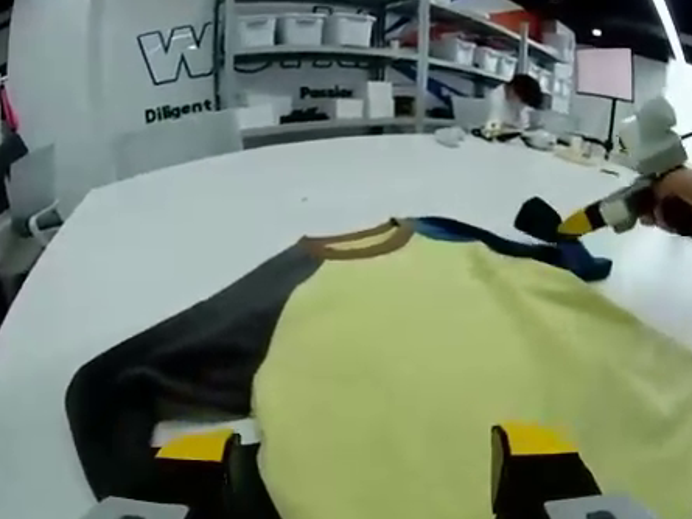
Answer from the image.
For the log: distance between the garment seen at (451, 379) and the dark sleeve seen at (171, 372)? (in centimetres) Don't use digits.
nineteen centimetres
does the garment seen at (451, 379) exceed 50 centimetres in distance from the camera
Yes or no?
no
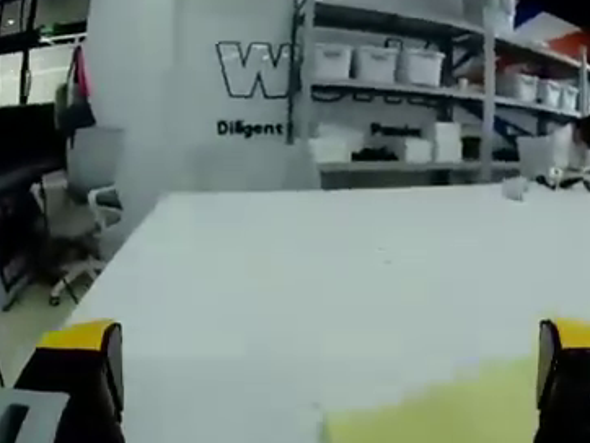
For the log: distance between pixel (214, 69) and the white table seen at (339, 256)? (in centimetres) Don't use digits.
two hundred thirty-eight centimetres
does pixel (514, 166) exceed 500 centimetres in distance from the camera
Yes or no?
no
